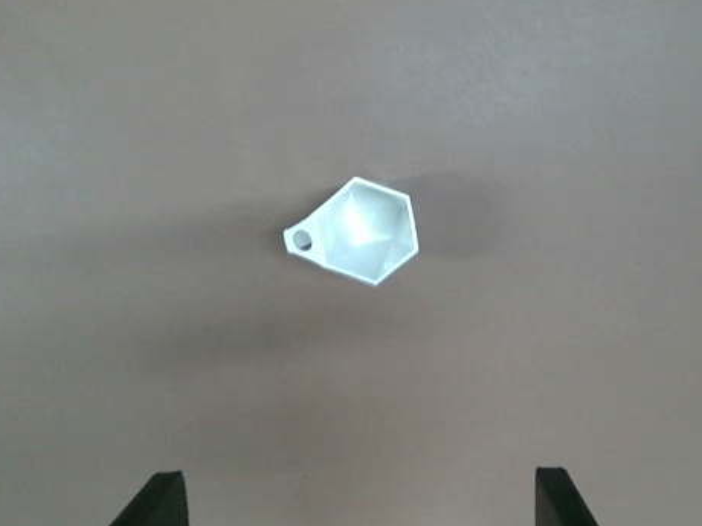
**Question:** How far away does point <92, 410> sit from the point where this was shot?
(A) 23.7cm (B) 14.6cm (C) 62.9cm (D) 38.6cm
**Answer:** (C) 62.9cm

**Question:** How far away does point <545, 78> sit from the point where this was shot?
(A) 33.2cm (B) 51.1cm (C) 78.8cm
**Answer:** (B) 51.1cm

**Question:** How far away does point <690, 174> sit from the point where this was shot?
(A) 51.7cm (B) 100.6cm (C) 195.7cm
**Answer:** (A) 51.7cm

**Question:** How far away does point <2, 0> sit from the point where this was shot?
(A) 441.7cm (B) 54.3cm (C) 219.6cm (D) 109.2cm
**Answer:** (B) 54.3cm

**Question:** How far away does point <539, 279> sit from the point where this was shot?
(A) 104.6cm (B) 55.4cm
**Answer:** (B) 55.4cm

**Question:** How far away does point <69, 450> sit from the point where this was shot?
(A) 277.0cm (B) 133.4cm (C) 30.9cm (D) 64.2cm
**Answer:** (D) 64.2cm

